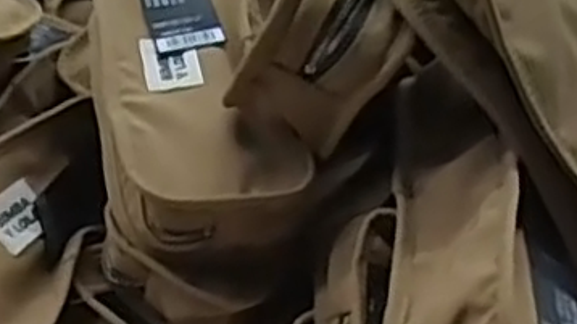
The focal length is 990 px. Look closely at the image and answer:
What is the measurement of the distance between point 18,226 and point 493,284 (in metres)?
0.230

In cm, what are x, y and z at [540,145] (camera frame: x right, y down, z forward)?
(9.9, -0.6, 40.3)

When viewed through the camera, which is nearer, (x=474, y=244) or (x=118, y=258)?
(x=474, y=244)

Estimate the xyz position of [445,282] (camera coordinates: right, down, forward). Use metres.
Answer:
(0.058, 0.045, 0.375)

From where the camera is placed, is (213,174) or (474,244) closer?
(474,244)

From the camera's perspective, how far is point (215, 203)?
0.426 metres

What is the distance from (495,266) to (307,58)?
0.370ft

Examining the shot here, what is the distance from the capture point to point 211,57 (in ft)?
1.604

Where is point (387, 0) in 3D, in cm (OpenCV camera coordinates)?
(3.9, -6.4, 40.1)

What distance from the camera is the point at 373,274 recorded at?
1.350ft

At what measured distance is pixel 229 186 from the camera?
1.408 feet

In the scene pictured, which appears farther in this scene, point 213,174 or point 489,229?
point 213,174

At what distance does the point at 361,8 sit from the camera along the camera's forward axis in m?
0.399

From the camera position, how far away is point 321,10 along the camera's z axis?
0.393 metres

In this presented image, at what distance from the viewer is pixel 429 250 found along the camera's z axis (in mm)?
398

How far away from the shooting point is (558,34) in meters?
0.408

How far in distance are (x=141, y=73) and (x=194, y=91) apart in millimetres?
28

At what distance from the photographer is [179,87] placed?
47.2 centimetres

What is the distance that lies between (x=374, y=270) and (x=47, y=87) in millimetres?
249

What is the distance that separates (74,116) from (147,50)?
52mm

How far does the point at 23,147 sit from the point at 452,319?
0.770ft
